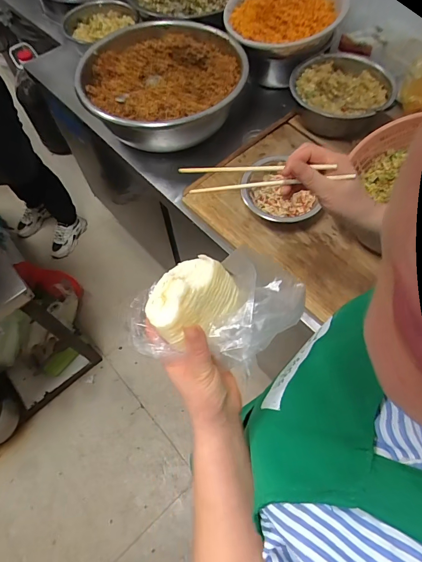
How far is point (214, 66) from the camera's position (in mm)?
976

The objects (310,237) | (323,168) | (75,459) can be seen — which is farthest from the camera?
(75,459)

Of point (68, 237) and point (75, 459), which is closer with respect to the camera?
point (75, 459)

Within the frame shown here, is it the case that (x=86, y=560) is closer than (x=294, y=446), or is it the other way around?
(x=294, y=446)

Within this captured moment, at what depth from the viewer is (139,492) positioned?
4.111ft

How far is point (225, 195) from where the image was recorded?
33.24 inches

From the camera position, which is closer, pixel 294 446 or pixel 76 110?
pixel 294 446

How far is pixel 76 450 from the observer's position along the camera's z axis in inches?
51.62

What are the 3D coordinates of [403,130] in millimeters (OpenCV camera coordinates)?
(403, -315, 735)

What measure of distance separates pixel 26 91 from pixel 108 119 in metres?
1.345

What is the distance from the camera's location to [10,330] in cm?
135.1

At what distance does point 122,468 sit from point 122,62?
1338mm

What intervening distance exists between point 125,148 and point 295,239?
51.3 centimetres

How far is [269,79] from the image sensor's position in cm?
103.1

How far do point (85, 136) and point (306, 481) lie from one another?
1.408m

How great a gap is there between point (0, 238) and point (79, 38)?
75.7cm

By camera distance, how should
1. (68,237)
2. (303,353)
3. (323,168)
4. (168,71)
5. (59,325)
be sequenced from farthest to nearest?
(68,237), (59,325), (168,71), (323,168), (303,353)

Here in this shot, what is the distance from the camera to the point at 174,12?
3.897ft

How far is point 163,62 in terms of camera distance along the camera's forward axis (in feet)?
3.291

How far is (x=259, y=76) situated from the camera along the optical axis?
1007 mm

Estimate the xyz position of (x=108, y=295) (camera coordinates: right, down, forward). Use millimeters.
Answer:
(-486, 70, 1664)

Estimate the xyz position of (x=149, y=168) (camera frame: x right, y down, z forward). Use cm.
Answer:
(-16.6, -30.3, 94.7)

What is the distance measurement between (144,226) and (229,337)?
0.978 m
